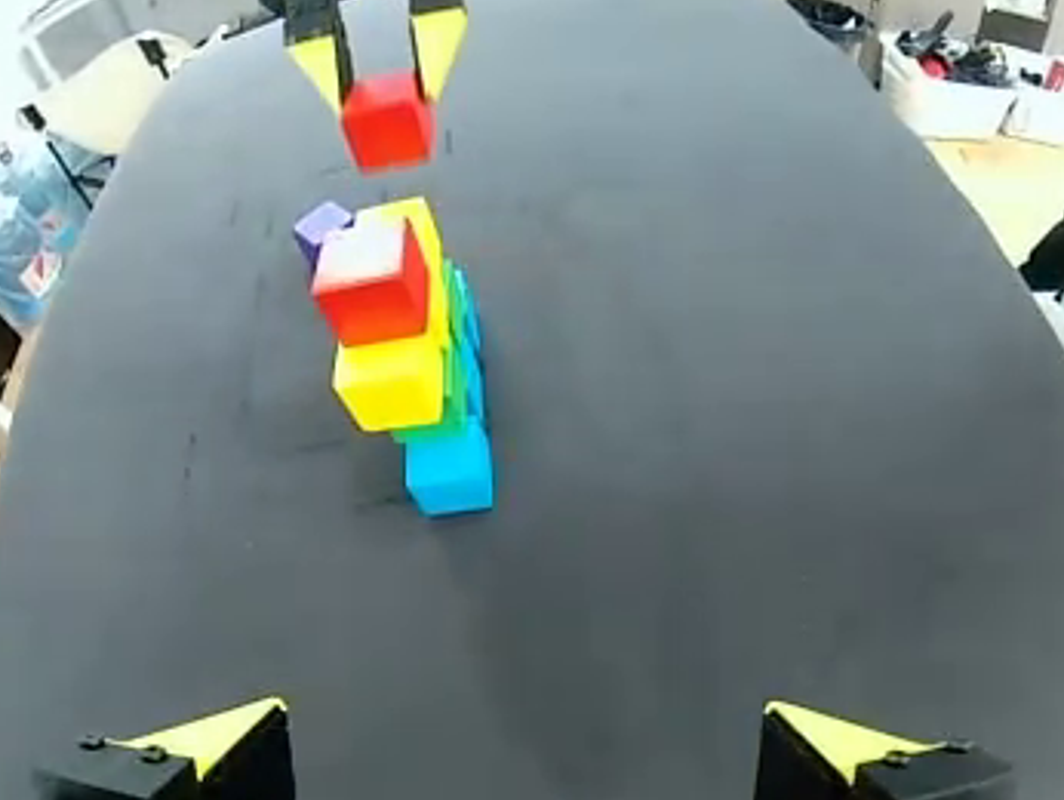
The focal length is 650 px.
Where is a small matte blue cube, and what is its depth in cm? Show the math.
Pixel: (447, 469)
Opposite edges: (408, 475), (490, 462)
Size in the image = √((490 - 408)² + (475 - 462)²) = 83 px
Physical size ≈ 3.3 cm
Depth = focal length · physical size / size in the image = 650 · 3.3 / 83 = 25.8 cm
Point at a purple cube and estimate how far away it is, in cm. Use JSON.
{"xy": [324, 216], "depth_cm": 34.4}
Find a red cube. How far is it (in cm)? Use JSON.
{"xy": [385, 115], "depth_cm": 21.9}
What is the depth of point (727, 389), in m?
0.289
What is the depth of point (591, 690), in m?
0.238
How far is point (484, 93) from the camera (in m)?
0.438
